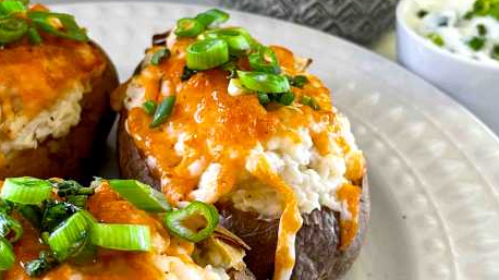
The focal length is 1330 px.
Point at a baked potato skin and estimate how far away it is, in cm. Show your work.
Location: (265, 231)
Endpoints: (117, 157), (348, 266)
Size in the image = sqrt((348 - 117)**2 + (266 - 157)**2) = 255 px
Physical size ~ 8.4 cm
Depth = focal length * physical size / size in the image = 1330 * 8.4 / 255 = 43.8 cm
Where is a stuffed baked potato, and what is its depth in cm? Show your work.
Location: (247, 148)
Endpoints: (151, 46), (352, 262)
Size in the image = sqrt((352 - 151)**2 + (262 - 46)**2) = 295 px
Physical size ~ 9.8 cm
Depth = focal length * physical size / size in the image = 1330 * 9.8 / 295 = 44.2 cm
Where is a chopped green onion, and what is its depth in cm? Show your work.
Location: (141, 195)
Endpoints: (109, 180), (170, 209)
Size in the image = sqrt((170 - 109)**2 + (209 - 180)**2) = 68 px
Physical size ~ 2.0 cm
Depth = focal length * physical size / size in the image = 1330 * 2.0 / 68 = 39.1 cm
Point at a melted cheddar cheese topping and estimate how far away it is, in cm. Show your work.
Location: (239, 141)
Endpoints: (125, 84), (358, 204)
Size in the image = sqrt((358 - 125)**2 + (204 - 84)**2) = 262 px
Physical size ~ 8.7 cm
Depth = focal length * physical size / size in the image = 1330 * 8.7 / 262 = 44.2 cm
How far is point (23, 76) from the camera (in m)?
0.46
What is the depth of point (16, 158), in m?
0.46
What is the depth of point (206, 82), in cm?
45.5
